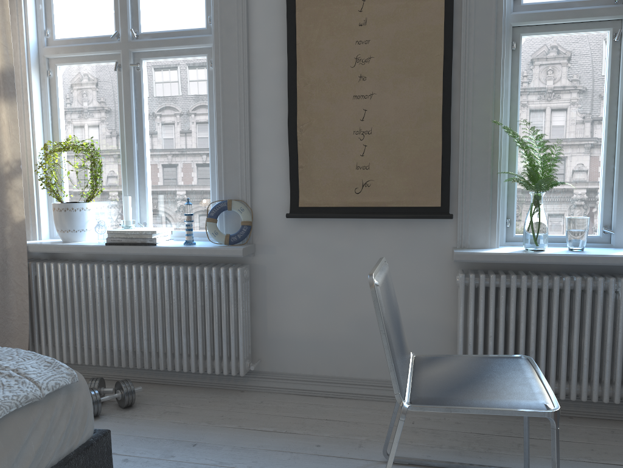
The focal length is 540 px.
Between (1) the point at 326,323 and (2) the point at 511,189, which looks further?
(1) the point at 326,323

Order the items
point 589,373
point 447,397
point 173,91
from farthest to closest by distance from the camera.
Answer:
point 173,91 > point 589,373 > point 447,397

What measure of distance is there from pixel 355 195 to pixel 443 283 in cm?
58

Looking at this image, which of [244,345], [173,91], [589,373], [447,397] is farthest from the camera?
[173,91]

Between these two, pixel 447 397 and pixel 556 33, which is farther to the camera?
pixel 556 33

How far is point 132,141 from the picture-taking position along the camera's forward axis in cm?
290

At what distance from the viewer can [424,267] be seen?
256 centimetres

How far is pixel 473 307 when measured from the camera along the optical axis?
7.83ft

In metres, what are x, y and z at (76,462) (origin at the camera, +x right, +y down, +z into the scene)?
(-0.64, 0.60, 1.48)

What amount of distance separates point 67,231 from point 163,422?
3.78 ft

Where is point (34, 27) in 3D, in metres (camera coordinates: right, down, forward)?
(-1.50, -1.17, 2.92)

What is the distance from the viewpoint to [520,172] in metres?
2.53

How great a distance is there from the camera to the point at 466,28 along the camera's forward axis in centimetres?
238

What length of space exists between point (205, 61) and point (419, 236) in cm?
143

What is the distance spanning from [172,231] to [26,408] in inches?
66.1

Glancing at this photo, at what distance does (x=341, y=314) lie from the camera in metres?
2.67

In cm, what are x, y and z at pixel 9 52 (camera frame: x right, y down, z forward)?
(-149, -95, 267)

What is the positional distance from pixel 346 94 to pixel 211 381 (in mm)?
1601

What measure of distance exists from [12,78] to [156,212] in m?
0.95

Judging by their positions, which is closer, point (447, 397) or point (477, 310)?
point (447, 397)

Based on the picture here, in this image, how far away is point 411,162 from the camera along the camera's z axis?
2.48 metres

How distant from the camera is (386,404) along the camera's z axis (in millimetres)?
2582

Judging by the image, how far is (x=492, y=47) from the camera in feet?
7.77
